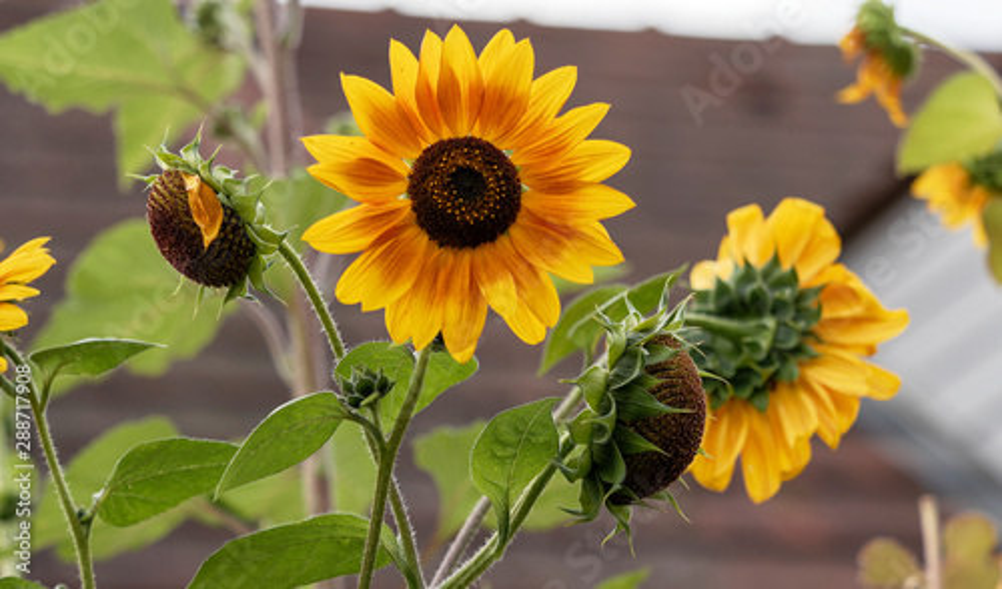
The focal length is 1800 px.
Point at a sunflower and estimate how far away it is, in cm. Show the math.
Position in the image: (467, 191)
Opposite edges: (415, 347), (512, 35)
Size in the image = sqrt((512 - 415)**2 + (347 - 35)**2) = 327 px
Actual size ~ 12.3 cm
Distance from the camera = focal length * actual size / size in the image = 1800 * 12.3 / 327 = 67.7 cm
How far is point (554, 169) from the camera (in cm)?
67.9
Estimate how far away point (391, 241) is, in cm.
68.4
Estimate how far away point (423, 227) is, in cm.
69.1
